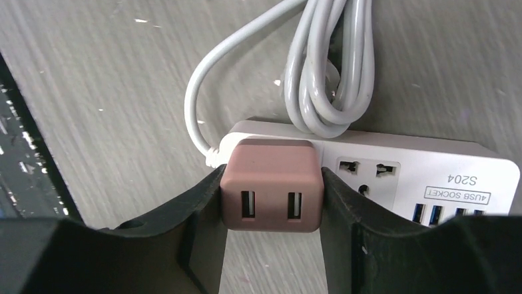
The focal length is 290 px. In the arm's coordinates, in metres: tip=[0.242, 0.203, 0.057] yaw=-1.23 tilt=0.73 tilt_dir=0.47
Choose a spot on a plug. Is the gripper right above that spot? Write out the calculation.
Plug: pixel (271, 183)
Going straight down, the gripper lands at: (272, 172)
Offset right in the picture ≈ 0.005 m
Offset up in the picture ≈ 0.005 m (as if seen from straight overhead; perspective puts the point's pixel below the landing spot)
Picture right, in the arm's axes = (cos(yaw), sin(yaw)) = (cos(-1.23), sin(-1.23)) = (0.334, -0.942)
Picture up, in the arm's axes = (-sin(yaw), cos(yaw)) = (0.942, 0.334)
Move = offset right × picture right + offset up × picture up = 0.005 × (0.334, -0.942) + 0.005 × (0.942, 0.334) = (0.006, -0.003) m
Target = tip + move = (0.242, 0.203) + (0.006, -0.003) = (0.248, 0.200) m
Distance to move = √(0.006² + (-0.003)²) = 0.007 m
Lined up (within 0.02 m)? 0.007 < 0.02, so yes
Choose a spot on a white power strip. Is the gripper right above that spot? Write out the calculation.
White power strip: pixel (434, 179)
Going straight down, the gripper lands at: (272, 172)
Offset right in the picture ≈ 0.085 m
Offset up in the picture ≈ -0.005 m
Picture right, in the arm's axes = (cos(yaw), sin(yaw)) = (cos(-1.23), sin(-1.23)) = (0.334, -0.942)
Picture up, in the arm's axes = (-sin(yaw), cos(yaw)) = (0.942, 0.334)
Move = offset right × picture right + offset up × picture up = 0.085 × (0.334, -0.942) + (-0.005) × (0.942, 0.334) = (0.024, -0.082) m
Target = tip + move = (0.242, 0.203) + (0.024, -0.082) = (0.266, 0.121) m
Distance to move = √(0.024² + (-0.082)²) = 0.085 m
Lined up (within 0.02 m)? 0.085 ≥ 0.02, so no
